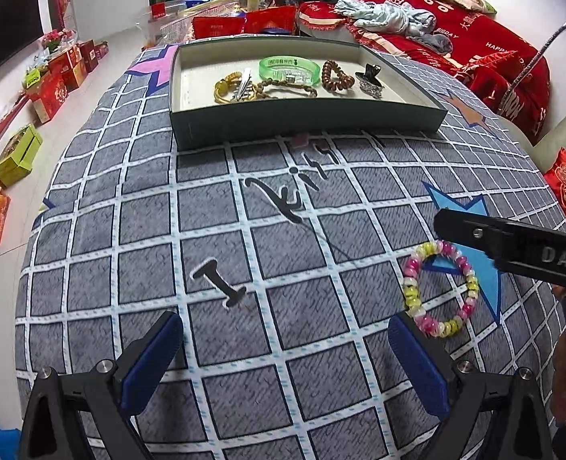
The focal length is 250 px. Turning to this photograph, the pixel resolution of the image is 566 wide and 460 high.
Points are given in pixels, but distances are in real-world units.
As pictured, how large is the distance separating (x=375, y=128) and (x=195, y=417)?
27.0 centimetres

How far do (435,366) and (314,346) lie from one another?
0.214ft

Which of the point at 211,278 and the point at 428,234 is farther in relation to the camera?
the point at 428,234

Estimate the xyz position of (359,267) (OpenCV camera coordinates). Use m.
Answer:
(0.046, 0.022, 0.142)

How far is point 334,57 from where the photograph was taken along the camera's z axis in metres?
0.325

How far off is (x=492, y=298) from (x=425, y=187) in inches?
4.37

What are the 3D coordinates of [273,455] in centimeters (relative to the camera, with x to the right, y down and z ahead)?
(-0.5, 10.8, 8.3)

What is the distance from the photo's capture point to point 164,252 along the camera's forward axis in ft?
0.438

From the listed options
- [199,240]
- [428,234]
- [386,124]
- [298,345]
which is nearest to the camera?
[298,345]

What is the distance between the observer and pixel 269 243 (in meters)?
0.144

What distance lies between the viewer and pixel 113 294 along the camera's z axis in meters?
0.116

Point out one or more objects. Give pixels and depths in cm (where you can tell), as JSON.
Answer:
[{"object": "cloth", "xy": [243, 249], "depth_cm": 14.1}, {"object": "green bangle", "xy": [288, 67]}, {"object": "green tray", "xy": [186, 128], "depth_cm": 16.4}]

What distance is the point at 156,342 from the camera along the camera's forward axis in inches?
3.19

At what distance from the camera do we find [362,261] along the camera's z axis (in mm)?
145

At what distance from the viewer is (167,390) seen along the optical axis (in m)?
0.095

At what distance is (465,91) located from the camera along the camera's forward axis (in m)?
0.417

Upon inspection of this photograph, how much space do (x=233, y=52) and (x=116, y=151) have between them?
8.77 inches

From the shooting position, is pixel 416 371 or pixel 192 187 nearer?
pixel 416 371
